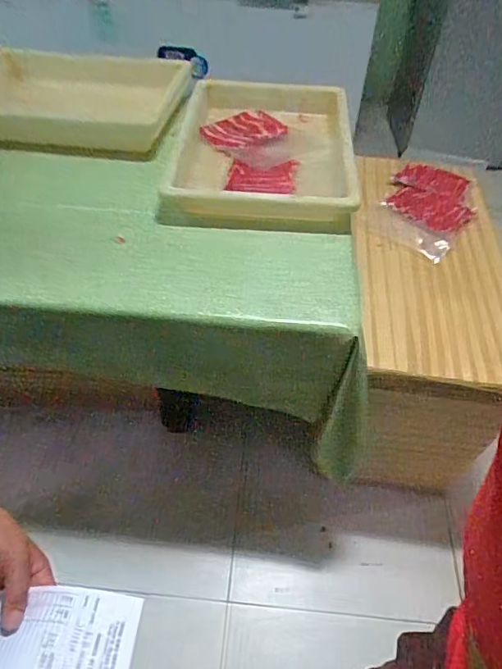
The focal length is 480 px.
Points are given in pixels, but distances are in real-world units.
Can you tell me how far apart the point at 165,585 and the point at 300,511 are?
39.3 cm

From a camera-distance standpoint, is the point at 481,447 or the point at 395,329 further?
the point at 395,329

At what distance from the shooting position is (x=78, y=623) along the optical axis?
17.23 inches

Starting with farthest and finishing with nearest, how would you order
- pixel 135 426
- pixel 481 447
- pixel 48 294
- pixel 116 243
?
pixel 135 426 → pixel 481 447 → pixel 116 243 → pixel 48 294

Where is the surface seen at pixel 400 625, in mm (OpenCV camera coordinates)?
(368, 716, 1187)

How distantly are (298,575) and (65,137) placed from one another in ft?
3.957

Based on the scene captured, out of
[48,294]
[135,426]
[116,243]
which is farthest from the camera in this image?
[135,426]

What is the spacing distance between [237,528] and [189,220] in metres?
0.808

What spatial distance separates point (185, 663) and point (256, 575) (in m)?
0.249

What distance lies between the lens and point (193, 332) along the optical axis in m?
0.902

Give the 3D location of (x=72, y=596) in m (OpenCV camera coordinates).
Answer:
(-0.167, 0.246, 0.453)

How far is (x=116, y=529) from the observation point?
1.278 m

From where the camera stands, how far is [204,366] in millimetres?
966

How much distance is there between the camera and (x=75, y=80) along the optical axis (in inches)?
48.79

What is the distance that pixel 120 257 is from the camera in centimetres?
93.9

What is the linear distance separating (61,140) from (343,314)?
75.5cm

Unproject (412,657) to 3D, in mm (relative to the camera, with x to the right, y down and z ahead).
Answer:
(219, 441, 658)

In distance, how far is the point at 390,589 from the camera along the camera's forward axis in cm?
123.4

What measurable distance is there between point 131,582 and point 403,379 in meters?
0.810

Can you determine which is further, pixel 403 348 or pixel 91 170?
pixel 403 348

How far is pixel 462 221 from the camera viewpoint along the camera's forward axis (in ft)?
4.174

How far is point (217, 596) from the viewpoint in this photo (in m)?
1.194

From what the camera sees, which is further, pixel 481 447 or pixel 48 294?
pixel 481 447
